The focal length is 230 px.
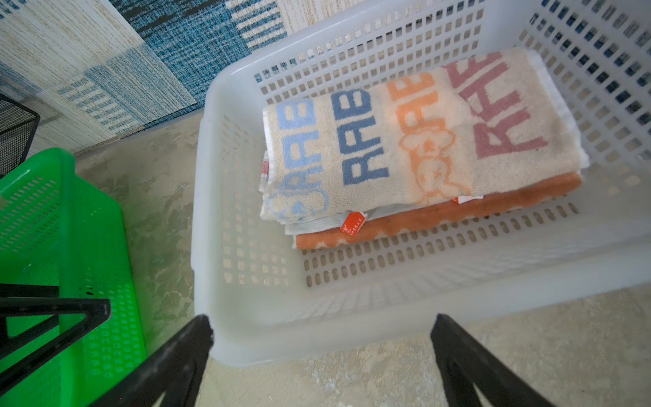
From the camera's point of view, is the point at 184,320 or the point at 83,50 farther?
the point at 83,50

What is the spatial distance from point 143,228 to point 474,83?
0.45 m

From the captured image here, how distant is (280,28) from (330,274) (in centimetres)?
36.0

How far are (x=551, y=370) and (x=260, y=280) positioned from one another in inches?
9.25

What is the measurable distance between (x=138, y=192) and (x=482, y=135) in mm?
476

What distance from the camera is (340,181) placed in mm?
209

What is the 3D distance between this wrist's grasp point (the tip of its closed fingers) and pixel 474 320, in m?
0.07

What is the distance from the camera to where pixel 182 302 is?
277mm

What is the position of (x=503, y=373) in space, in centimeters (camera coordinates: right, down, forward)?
(5.1, 4.6, 6.4)

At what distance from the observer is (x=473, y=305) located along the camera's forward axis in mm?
110

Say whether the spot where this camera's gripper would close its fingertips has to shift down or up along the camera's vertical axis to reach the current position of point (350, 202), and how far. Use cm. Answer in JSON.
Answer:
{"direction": "up", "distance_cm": 4.8}

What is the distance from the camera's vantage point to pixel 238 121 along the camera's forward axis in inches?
10.26

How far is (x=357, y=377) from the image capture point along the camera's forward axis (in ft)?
0.66

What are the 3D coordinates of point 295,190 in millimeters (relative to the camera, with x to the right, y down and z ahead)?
(-25, -9, 211)

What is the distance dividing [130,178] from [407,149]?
454 mm

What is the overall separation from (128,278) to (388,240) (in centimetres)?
33.4

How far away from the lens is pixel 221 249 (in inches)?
7.32

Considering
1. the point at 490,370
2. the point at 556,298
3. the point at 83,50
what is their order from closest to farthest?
1. the point at 490,370
2. the point at 556,298
3. the point at 83,50

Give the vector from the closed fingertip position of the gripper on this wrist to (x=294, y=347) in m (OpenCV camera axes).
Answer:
(-0.014, 0.025, 0.030)

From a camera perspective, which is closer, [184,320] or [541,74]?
[541,74]

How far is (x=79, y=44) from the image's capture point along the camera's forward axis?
348 millimetres

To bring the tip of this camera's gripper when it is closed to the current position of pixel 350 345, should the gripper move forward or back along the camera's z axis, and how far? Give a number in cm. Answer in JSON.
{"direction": "forward", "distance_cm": 2.4}

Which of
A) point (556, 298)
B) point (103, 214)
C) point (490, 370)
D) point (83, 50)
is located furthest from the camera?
point (83, 50)

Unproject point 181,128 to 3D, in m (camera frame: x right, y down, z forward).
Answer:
(-0.253, -0.121, 0.412)

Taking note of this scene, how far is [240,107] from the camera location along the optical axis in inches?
10.49

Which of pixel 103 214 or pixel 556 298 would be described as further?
pixel 103 214

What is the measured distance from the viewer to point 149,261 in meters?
0.32
